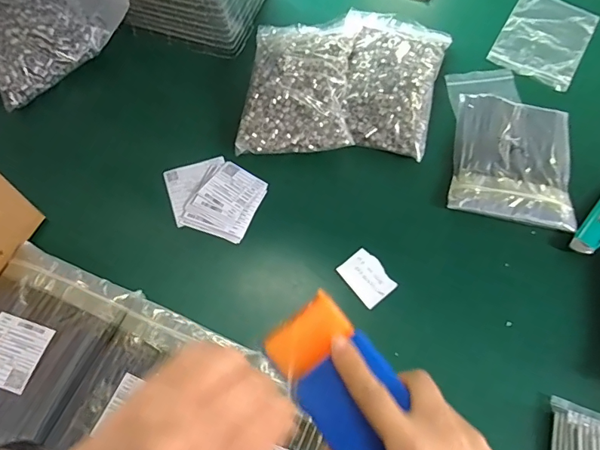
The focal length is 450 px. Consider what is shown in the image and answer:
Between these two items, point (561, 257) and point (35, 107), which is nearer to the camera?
point (561, 257)

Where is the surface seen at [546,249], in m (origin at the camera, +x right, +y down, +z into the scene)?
(0.298, 0.030, 0.531)

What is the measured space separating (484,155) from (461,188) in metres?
0.062

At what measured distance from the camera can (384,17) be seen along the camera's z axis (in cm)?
66.6

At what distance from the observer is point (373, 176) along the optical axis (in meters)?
0.587

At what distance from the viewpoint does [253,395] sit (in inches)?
8.00

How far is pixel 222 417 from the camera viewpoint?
0.194 metres

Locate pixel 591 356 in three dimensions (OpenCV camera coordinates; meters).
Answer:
(0.320, 0.144, 0.481)

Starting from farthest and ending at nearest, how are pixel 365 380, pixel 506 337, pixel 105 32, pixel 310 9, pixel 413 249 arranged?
pixel 310 9 → pixel 105 32 → pixel 413 249 → pixel 506 337 → pixel 365 380

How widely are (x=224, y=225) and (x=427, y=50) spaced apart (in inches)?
14.76

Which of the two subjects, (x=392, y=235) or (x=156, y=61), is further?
(x=156, y=61)

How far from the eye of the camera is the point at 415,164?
574mm

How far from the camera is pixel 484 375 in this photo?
0.482 metres

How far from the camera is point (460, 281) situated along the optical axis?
0.534 meters

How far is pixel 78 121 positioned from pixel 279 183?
30.8 centimetres

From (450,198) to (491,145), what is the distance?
0.327 ft

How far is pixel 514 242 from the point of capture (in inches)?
21.02

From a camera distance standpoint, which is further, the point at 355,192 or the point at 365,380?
the point at 355,192

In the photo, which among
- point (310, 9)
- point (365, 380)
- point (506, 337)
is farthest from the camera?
point (310, 9)

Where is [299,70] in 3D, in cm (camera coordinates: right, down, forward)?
(-0.1, -20.3, 58.3)

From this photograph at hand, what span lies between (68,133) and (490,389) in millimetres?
638

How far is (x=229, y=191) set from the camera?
1.826ft

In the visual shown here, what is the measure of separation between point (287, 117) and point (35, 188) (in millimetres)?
358
